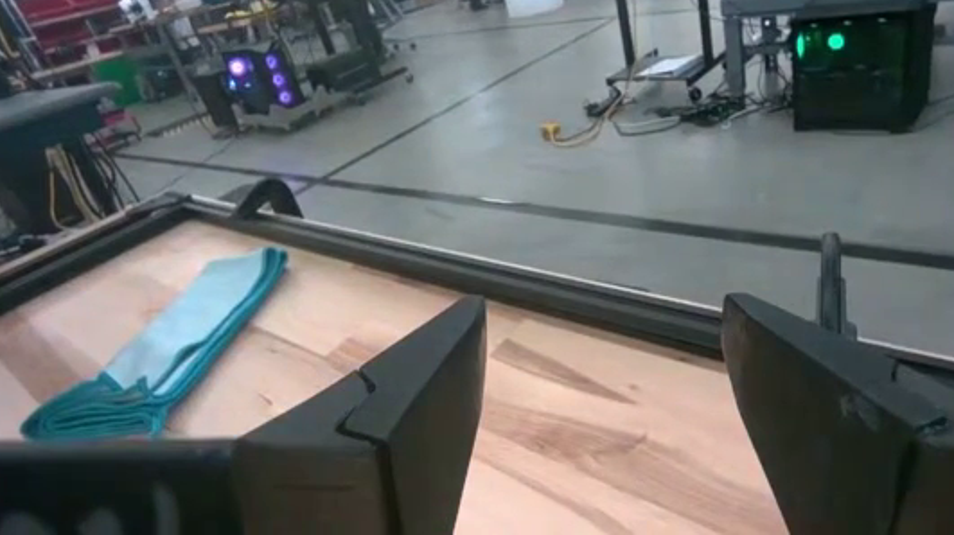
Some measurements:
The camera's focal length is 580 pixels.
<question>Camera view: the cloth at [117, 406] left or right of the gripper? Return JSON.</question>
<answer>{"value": "left"}</answer>
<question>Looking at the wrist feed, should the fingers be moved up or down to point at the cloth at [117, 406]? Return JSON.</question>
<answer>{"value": "down"}</answer>
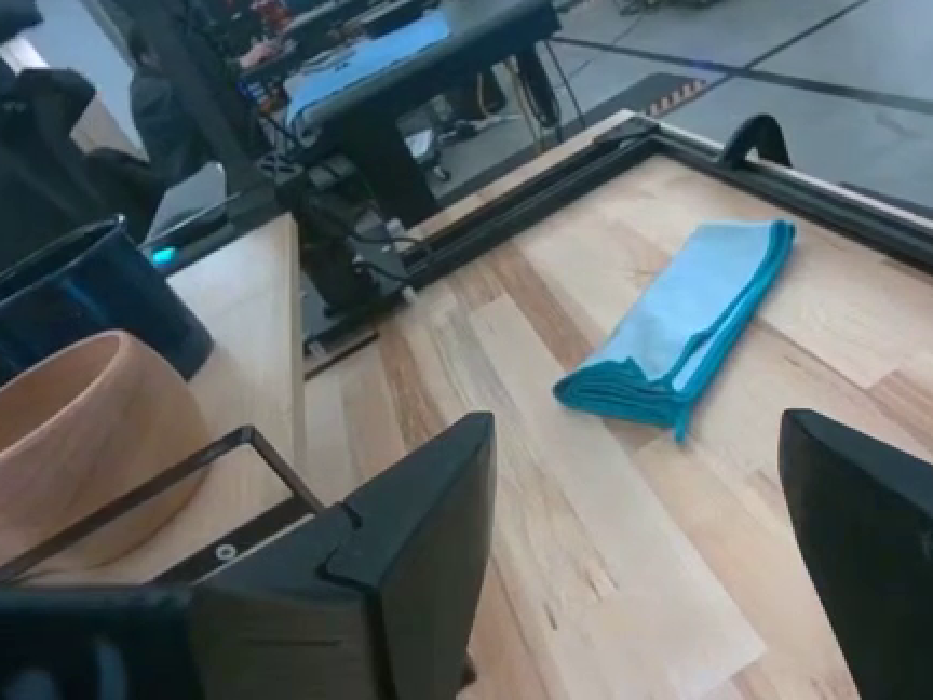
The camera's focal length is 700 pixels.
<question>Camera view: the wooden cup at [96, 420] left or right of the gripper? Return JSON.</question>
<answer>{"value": "left"}</answer>
